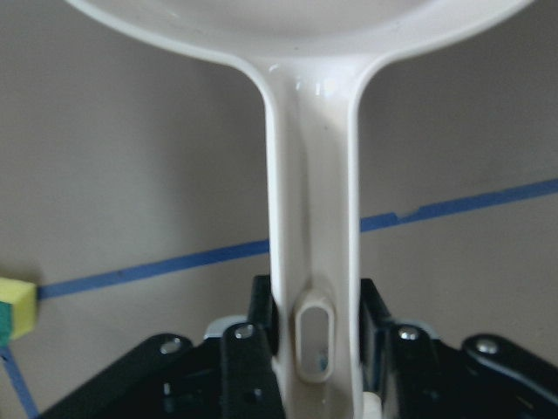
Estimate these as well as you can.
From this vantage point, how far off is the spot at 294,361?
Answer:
0.152 meters.
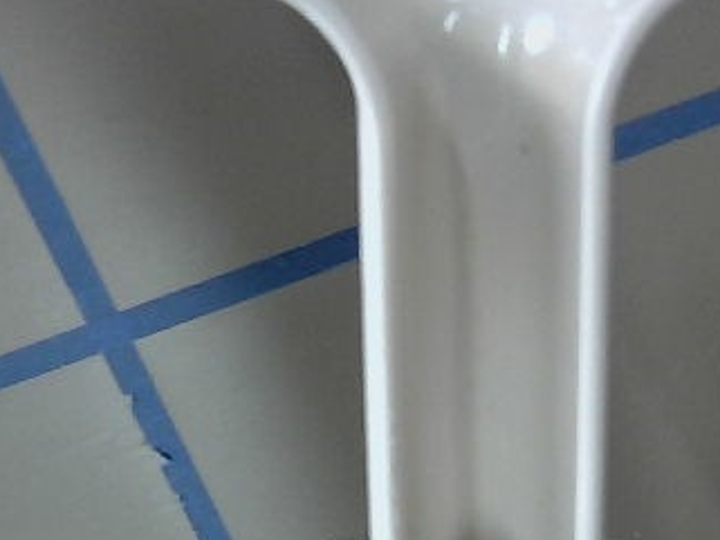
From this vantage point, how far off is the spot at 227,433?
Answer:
0.304 meters.
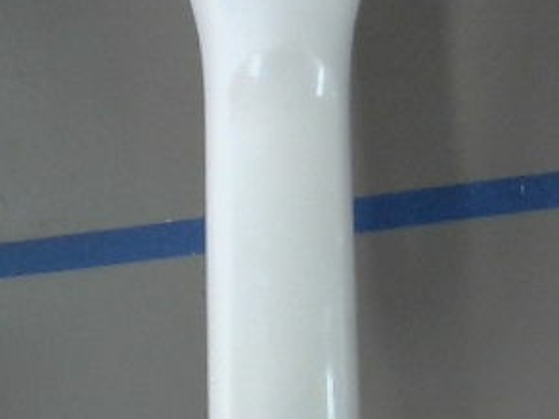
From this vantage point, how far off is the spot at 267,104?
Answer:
0.146 meters.
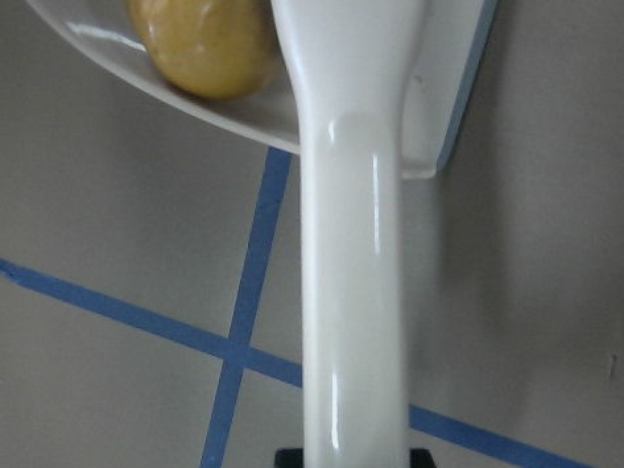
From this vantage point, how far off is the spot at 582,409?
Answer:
0.217 meters.
